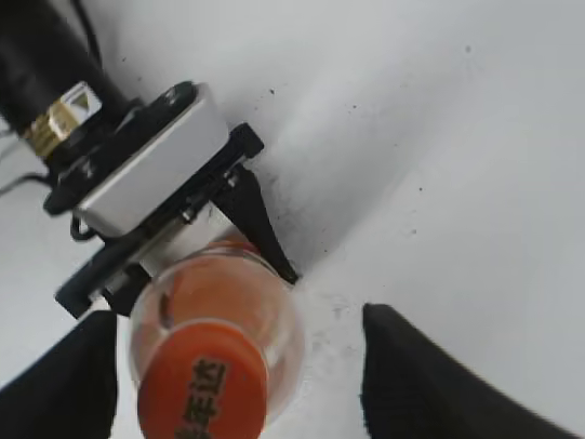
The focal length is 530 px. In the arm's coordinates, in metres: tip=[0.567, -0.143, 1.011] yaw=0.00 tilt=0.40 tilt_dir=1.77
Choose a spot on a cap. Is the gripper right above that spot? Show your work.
Cap: at (202, 399)
Where the gripper would land: (240, 351)
Offset right in the image ≈ -0.007 m
Offset up in the image ≈ -0.007 m
Image right, in the arm's axes = (cos(yaw), sin(yaw)) = (cos(0.00), sin(0.00)) = (1.000, 0.000)
Image up, in the arm's axes = (-sin(yaw), cos(yaw)) = (0.000, 1.000)
Move = offset right · image right + offset up · image up = -0.007 · (1.000, 0.000) + (-0.007) · (0.000, 1.000) = (-0.007, -0.007) m
Goal = tip + move = (0.567, -0.143) + (-0.007, -0.007) = (0.560, -0.150) m
Length of the move = √((-0.007)² + (-0.007)²) = 0.010 m
Lined up (within 0.02 m)? 0.010 < 0.02, so yes
